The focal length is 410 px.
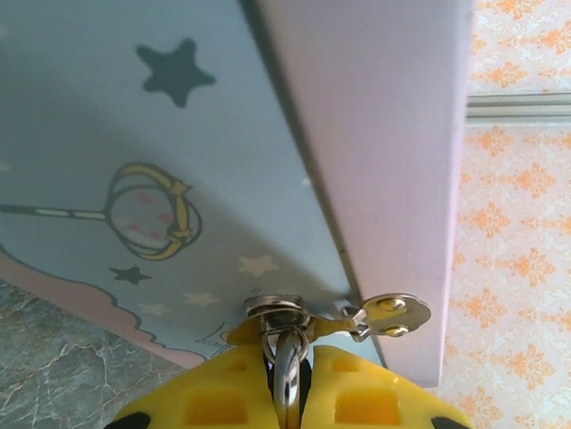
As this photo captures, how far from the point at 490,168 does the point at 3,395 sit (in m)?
0.72

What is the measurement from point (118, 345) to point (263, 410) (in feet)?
0.33

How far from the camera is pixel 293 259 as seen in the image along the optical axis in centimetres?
6.5

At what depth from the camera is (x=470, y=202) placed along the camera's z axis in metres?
0.68

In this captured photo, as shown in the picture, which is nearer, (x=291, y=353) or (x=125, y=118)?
(x=125, y=118)

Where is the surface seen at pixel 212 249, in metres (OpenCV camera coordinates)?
(-0.012, 0.006, 0.065)

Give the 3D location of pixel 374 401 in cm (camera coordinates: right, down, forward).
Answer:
(1.6, 3.3, 7.1)

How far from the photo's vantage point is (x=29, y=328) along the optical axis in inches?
4.51

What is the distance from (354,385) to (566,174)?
0.72m

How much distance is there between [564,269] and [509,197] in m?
0.13

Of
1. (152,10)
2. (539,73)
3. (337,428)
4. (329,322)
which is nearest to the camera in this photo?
(152,10)

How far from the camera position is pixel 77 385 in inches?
5.15

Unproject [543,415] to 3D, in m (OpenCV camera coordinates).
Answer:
(0.348, 0.272, 0.545)

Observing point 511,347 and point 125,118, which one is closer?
point 125,118

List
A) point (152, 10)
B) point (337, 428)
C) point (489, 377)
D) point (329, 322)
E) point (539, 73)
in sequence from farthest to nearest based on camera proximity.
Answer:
point (539, 73), point (489, 377), point (329, 322), point (337, 428), point (152, 10)

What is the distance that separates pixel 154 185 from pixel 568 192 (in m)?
0.74

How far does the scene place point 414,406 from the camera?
0.07m

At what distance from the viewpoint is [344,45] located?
0.04 m

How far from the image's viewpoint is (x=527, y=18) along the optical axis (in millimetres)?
537

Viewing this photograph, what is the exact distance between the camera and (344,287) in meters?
0.07

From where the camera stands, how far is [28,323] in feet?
0.38

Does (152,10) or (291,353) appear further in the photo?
(291,353)
